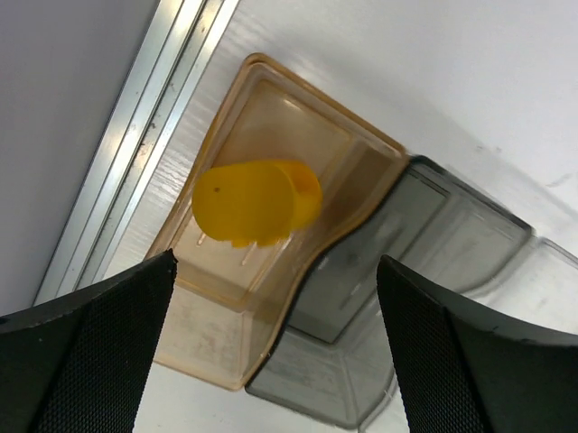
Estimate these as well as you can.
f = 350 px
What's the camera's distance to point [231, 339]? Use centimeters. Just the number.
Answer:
22.8
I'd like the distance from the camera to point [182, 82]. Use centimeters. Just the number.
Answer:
20.7
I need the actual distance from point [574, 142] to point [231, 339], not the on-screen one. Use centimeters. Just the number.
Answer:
25.4
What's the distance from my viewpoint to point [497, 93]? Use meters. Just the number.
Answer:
0.209
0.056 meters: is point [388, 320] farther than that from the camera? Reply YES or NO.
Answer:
YES
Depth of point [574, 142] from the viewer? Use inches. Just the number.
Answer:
8.8
